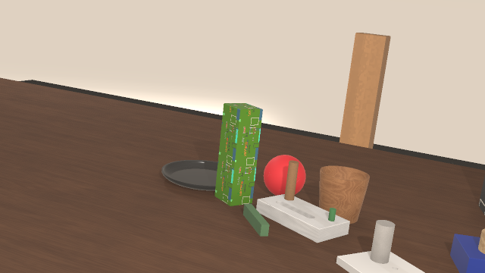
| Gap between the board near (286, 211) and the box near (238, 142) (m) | 0.027 |
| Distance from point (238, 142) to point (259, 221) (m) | 0.127 |
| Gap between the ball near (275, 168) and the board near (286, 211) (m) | 0.010 |
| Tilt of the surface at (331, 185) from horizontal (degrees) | 84 |
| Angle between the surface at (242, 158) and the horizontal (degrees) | 90 |
